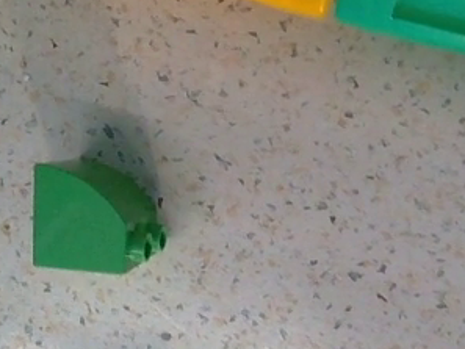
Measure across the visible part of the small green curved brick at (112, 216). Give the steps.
Real size ≈ 4.0 cm
Edges: (32, 216), (158, 216)
Apparent size = 158 − 32 = 126 px
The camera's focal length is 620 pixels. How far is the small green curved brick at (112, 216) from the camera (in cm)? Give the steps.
Distance = focal length × real size ÷ apparent size = 620 × 4.0 ÷ 126 = 19.7 cm
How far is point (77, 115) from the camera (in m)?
0.209
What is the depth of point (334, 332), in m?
0.216
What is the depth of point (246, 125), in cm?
20.6
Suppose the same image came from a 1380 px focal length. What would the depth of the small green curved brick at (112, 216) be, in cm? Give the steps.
Distance = focal length × real size ÷ apparent size = 1380 × 4.0 ÷ 126 = 43.8 cm
